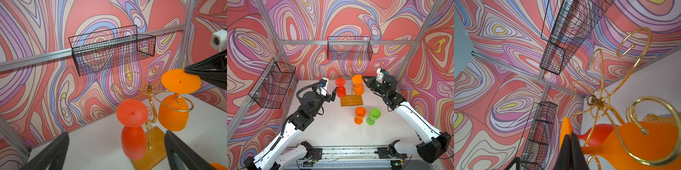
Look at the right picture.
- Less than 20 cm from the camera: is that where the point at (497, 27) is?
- no
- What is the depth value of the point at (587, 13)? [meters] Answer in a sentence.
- The point at (587, 13) has a depth from the camera of 0.375 m.
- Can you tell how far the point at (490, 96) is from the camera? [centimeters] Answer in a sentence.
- The range from the camera to the point at (490, 96) is 67.4 cm.
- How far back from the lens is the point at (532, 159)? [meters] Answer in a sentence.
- The depth of the point at (532, 159) is 0.620 m.
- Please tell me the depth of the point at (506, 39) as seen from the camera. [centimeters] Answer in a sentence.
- The camera sees the point at (506, 39) at a depth of 58.5 cm.
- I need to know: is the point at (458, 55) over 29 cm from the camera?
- yes
